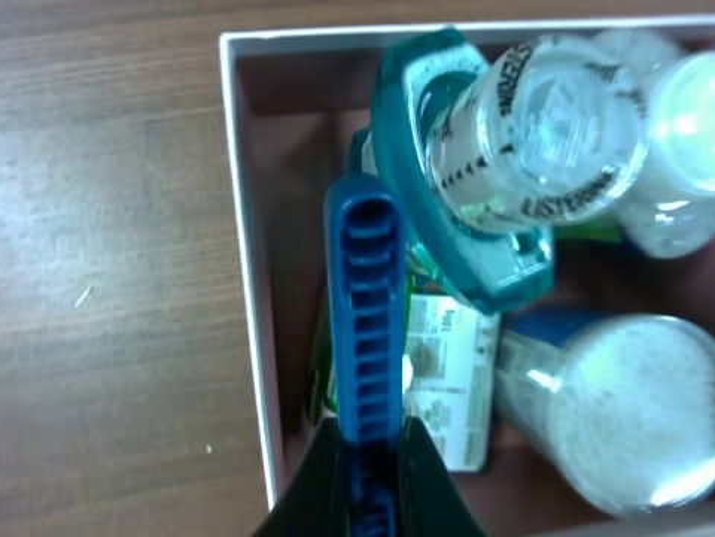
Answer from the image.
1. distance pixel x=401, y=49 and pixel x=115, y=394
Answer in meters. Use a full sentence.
The distance separating pixel x=401, y=49 and pixel x=115, y=394 is roughly 0.215 m.
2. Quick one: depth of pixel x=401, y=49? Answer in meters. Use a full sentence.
From the lens, pixel x=401, y=49 is about 0.121 m away.
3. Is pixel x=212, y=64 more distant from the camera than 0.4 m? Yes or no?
No.
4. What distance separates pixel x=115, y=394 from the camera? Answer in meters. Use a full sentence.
The camera sees pixel x=115, y=394 at a depth of 0.244 m.
